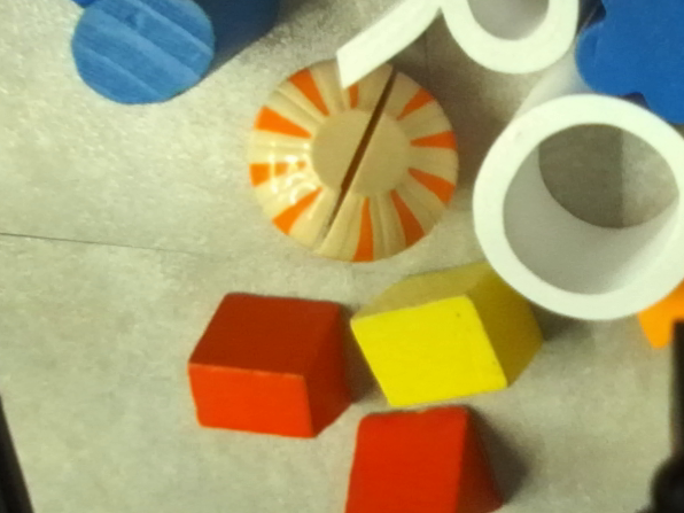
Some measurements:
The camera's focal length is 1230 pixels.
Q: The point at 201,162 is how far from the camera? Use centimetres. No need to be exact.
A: It's roughly 40 cm from the lens.
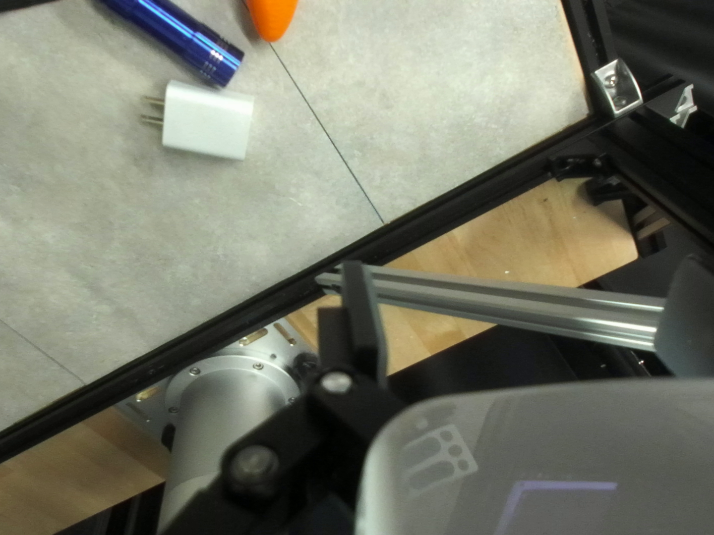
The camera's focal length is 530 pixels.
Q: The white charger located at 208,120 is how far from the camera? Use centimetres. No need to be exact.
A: It's roughly 32 cm from the lens.
